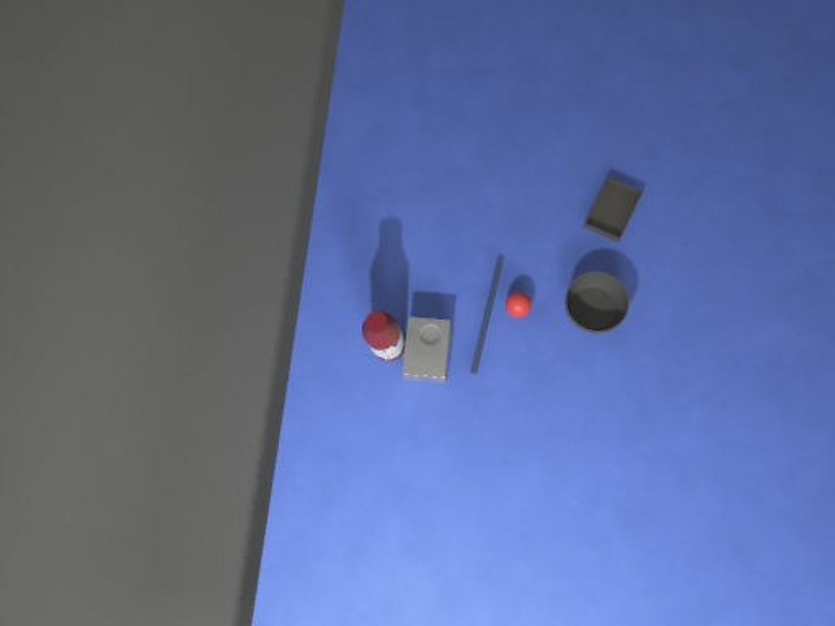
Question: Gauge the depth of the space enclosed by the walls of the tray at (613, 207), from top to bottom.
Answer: approximately 1.2 cm

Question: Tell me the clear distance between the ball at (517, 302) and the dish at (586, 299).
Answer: approximately 5.1 cm

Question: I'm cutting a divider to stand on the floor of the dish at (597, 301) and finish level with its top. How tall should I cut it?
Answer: approximately 4.0 cm

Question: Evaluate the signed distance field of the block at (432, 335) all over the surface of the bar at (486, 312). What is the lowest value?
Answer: approximately 3.6 cm

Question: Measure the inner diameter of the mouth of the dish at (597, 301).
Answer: approximately 9.2 cm

